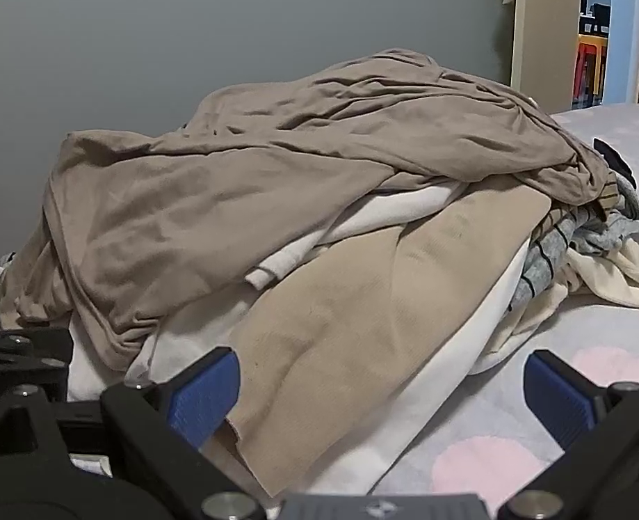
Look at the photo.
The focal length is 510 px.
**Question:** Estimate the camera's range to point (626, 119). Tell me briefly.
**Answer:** Point (626, 119) sits 117.8 cm from the camera.

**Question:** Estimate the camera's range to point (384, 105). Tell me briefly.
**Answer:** Point (384, 105) sits 41.8 cm from the camera.

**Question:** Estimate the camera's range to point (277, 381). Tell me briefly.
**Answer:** Point (277, 381) sits 27.3 cm from the camera.

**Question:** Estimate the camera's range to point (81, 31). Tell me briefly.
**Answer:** Point (81, 31) sits 119.7 cm from the camera.

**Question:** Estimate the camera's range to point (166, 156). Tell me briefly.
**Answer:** Point (166, 156) sits 37.3 cm from the camera.

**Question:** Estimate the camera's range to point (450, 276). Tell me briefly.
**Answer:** Point (450, 276) sits 33.7 cm from the camera.

